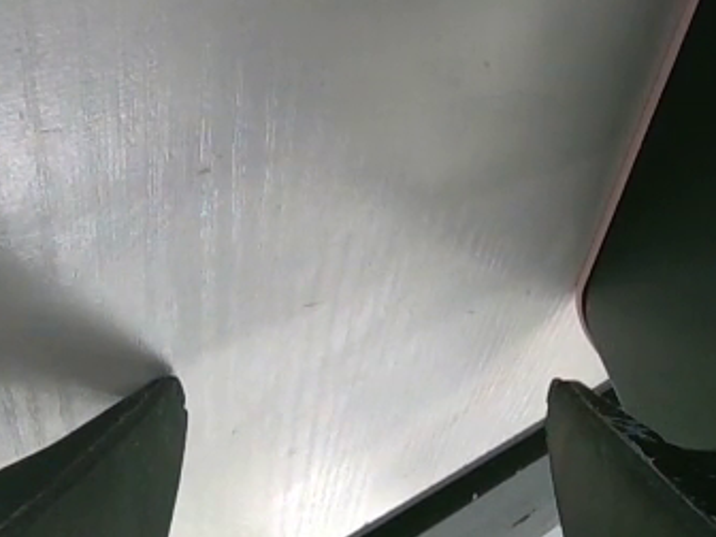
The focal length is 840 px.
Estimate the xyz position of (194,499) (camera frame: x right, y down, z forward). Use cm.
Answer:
(-3.6, 5.1, 18.5)

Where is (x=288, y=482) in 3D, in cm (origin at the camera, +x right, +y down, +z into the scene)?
(-1.7, 5.4, 21.0)

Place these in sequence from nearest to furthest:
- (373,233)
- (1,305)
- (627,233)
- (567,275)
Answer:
(1,305)
(373,233)
(627,233)
(567,275)

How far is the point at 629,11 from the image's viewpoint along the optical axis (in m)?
0.158

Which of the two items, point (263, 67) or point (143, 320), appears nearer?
point (263, 67)

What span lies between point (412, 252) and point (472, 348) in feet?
0.207

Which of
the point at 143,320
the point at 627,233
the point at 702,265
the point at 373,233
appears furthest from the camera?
the point at 627,233

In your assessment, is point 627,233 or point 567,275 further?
point 567,275

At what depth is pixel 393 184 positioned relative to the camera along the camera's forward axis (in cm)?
14.9

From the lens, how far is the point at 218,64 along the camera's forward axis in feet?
0.349

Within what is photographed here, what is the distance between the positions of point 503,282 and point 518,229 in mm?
20

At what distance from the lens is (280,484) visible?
207 mm

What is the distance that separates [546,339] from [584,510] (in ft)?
0.459

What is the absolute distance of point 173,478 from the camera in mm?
141

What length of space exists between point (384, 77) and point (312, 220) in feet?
0.090

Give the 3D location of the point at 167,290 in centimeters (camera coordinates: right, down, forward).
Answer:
(-3.0, 0.4, 13.0)

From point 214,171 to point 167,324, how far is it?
3.1cm

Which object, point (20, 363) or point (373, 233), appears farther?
point (373, 233)

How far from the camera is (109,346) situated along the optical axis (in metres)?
0.131

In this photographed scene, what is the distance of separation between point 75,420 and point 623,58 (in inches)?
4.90

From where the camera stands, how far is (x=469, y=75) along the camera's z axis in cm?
14.1

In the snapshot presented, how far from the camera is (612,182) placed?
206mm

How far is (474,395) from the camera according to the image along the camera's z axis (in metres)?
0.250
